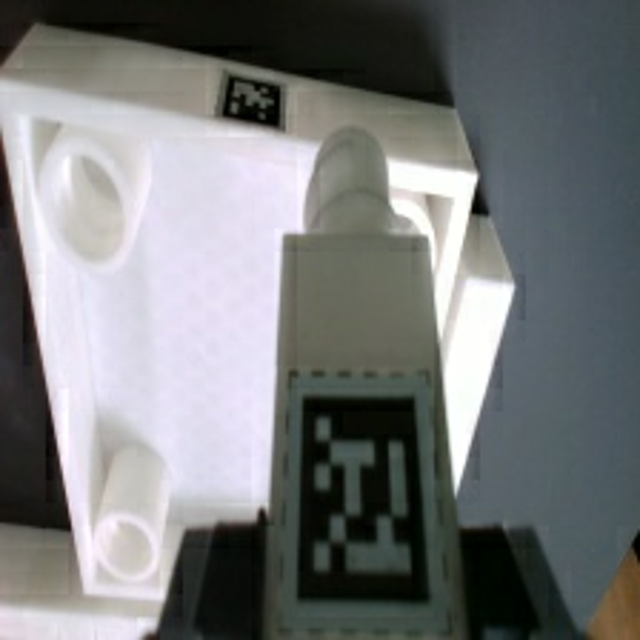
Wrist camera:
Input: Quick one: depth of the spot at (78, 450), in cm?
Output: 20.9
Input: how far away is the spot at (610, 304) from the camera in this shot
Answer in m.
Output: 0.225
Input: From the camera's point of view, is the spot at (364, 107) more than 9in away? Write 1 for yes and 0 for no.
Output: 0
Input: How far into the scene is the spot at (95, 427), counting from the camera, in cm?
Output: 22.7
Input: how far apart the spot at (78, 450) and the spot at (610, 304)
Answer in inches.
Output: 10.2
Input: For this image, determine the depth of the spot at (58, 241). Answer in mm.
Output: 167
